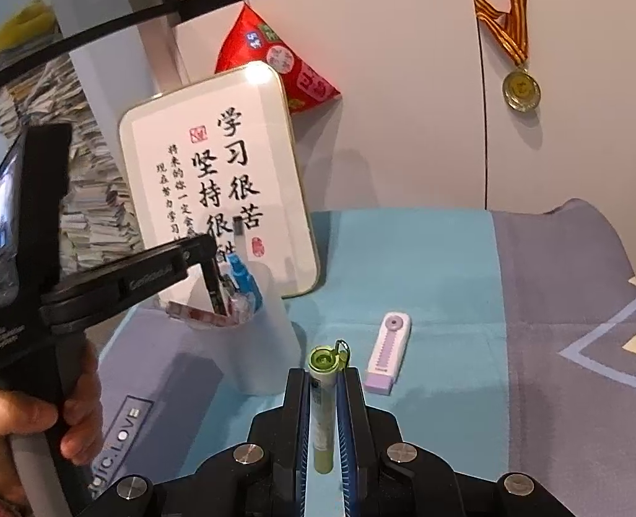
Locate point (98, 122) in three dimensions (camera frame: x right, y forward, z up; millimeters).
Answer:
(-492, 718, 311)

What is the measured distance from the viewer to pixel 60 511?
5.24 inches

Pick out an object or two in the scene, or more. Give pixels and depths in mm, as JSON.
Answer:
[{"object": "blue cloth", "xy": [418, 279], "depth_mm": 378}, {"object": "translucent pen cup", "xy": [257, 341], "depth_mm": 272}, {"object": "green pen", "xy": [324, 403], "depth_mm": 120}, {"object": "lilac correction tape", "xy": [389, 351], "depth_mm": 303}]

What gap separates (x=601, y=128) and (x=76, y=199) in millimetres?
1444

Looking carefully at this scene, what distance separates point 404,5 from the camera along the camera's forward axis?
459mm

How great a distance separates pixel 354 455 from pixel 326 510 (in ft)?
0.64

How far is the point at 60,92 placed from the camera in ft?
2.63

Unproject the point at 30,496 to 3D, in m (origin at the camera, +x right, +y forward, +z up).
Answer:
(-0.146, 0.122, -0.116)

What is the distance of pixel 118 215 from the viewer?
1.08 meters

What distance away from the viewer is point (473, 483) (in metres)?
0.07

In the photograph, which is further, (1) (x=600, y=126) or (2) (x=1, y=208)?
(1) (x=600, y=126)

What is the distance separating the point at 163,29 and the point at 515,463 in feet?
2.64

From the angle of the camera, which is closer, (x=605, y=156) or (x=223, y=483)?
(x=223, y=483)

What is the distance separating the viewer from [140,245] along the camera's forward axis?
1.12 metres

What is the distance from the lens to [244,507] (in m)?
0.06

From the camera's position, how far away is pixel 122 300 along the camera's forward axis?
0.15 m

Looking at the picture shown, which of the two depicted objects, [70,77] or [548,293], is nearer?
[548,293]

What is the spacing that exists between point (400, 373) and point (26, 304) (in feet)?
0.89
